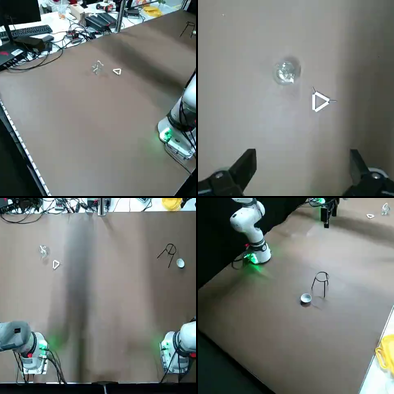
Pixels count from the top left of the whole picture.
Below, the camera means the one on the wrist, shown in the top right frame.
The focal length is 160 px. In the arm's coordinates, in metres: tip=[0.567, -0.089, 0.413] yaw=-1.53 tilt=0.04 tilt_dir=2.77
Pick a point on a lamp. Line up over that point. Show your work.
Lamp: pixel (287, 72)
Spot straight below the gripper: (314, 94)
Error right in the picture ≈ -0.094 m
Error up in the picture ≈ 0.080 m
Picture right, in the arm's axes = (cos(yaw), sin(yaw)) = (cos(-1.53), sin(-1.53)) = (0.041, -0.999)
Picture up, in the arm's axes = (-sin(yaw), cos(yaw)) = (0.999, 0.041)
Move = error right · picture right + error up · picture up = -0.094 · (0.041, -0.999) + 0.080 · (0.999, 0.041) = (0.076, 0.097) m
Goal = tip + move = (0.567, -0.089) + (0.076, 0.097) = (0.643, 0.008) m
Distance to move = √(0.076² + 0.097²) = 0.123 m
Lined up to begin with (within 0.02 m)? 0.123 ≥ 0.02, so no
